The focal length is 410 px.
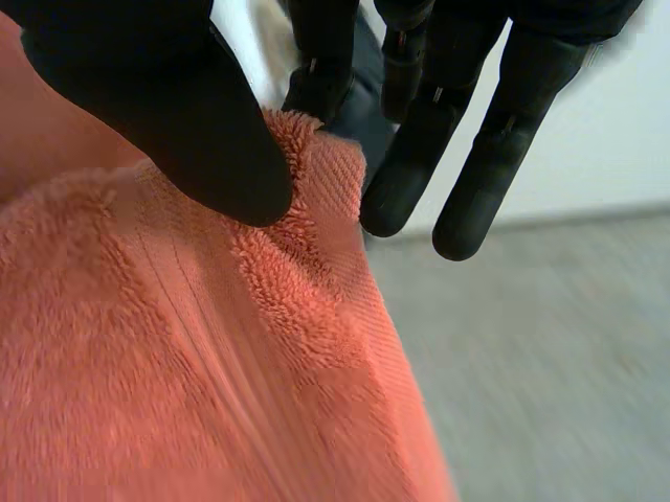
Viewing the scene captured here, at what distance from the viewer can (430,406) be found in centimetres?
63.0

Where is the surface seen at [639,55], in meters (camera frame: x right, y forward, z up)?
(0.456, 0.605, 0.284)

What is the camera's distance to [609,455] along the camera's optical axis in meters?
0.526

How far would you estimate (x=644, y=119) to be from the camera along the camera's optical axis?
675 mm

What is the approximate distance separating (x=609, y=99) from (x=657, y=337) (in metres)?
0.376

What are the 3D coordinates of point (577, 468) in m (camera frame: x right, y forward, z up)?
(0.317, 0.526, -0.285)

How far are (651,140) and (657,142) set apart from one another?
0.57 inches

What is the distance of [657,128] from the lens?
686mm

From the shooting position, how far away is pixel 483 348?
0.673 m

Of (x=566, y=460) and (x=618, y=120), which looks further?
(x=618, y=120)

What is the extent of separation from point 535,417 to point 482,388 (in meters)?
0.080

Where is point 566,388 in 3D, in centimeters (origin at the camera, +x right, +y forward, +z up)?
(34.3, 59.6, -20.6)

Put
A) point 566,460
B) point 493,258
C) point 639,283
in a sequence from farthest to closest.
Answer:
1. point 493,258
2. point 639,283
3. point 566,460

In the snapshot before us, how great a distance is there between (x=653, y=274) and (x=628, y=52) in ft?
1.167

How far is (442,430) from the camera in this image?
0.602 metres

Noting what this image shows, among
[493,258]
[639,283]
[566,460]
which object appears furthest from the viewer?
[493,258]

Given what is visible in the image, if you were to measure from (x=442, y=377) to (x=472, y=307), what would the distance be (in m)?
0.144

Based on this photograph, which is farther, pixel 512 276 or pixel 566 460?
pixel 512 276

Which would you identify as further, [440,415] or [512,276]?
[512,276]

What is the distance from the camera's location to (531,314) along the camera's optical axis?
691mm

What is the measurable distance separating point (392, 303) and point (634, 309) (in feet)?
1.283

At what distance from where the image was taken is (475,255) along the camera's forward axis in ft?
2.662

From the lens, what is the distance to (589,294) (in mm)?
688
